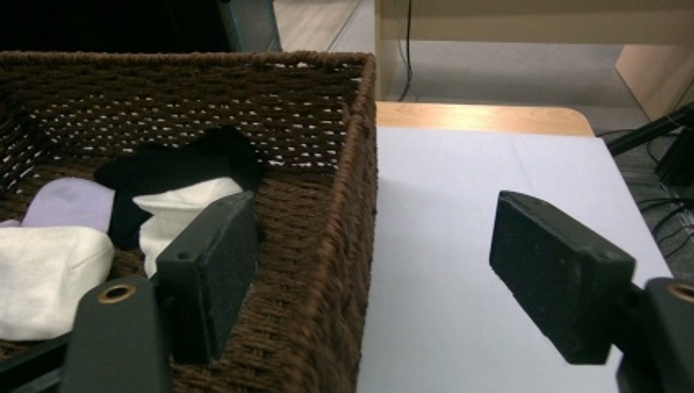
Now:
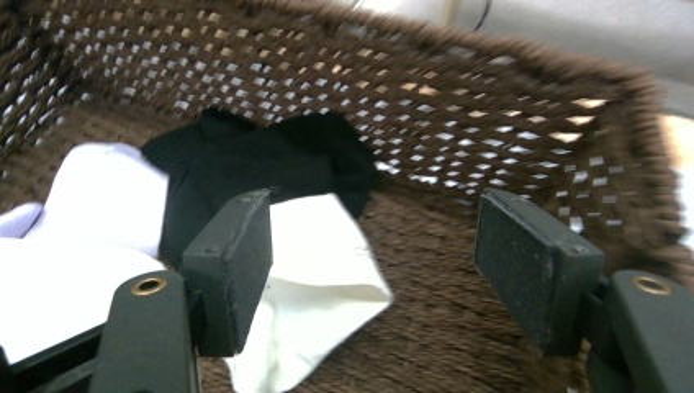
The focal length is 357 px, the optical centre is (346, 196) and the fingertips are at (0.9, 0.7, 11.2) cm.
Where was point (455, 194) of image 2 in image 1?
[325, 170]
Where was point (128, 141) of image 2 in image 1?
[87, 178]
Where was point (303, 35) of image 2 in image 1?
[191, 76]
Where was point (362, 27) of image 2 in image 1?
[222, 62]
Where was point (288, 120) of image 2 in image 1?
[199, 139]
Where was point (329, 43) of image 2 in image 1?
[208, 77]
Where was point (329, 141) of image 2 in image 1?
[225, 146]
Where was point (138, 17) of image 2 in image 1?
[88, 88]
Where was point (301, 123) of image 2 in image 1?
[207, 138]
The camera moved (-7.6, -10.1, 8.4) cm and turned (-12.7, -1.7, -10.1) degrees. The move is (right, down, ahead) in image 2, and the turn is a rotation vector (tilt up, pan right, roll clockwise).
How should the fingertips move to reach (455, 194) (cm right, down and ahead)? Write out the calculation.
Match in image 1: (325, 170)
Lens distortion: small
Corrected for the turn = (325, 170) rotated by (12.7, 1.7, 10.1) degrees = (347, 86)
Shift in x = 347 - 455 = -108 px
Pixels from centre = 347 - 346 = 1 px
Depth = (focal length * move right - pixels from centre * move ahead) / shift = (357 * (-7.6) - 1 * 8.4) / (-108) = (-2713.2 - 8.4) / (-108) = -2721.6 / (-108) = 25.2 cm
Right of the camera = (x - centre x) * depth / focal length = (455 - 346) * 25.2 / 357 = 7.7 cm
Down from the camera = (y - centre y) * depth / focal length = (194 - 196) * 25.2 / 357 = -0.1 cm
From the fingertips = (right, down, depth) - fingertips = (7.7, -0.1, 25.2) - (0.9, 0.7, 11.2) = (6.8, -0.8, 14.0) cm
Is that point where the fingertips would close? no
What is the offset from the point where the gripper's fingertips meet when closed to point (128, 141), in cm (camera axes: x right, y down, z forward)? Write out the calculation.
Match in image 1: (87, 178)
Lens distortion: small
Corrected for the turn = (87, 178) rotated by (12.7, 1.7, 10.1) degrees = (105, 52)
Shift in y = 52 - 141 = -89 px
Pixels from centre = 52 - 196 = -144 px
Depth = (focal length * move down - pixels from centre * move ahead) / shift = (357 * (-10.1) - (-144) * 8.4) / (-89) = (-3605.7 - (-1209.6)) / (-89) = -2396.1 / (-89) = 26.9 cm
Right of the camera = (x - centre x) * depth / focal length = (128 - 346) * 26.9 / 357 = -16.4 cm
Down from the camera = (y - centre y) * depth / focal length = (141 - 196) * 26.9 / 357 = -4.1 cm
From the fingertips = (right, down, depth) - fingertips = (-16.4, -4.1, 26.9) - (0.9, 0.7, 11.2) = (-17.3, -4.8, 15.7) cm
Is that point where the fingertips would close? no
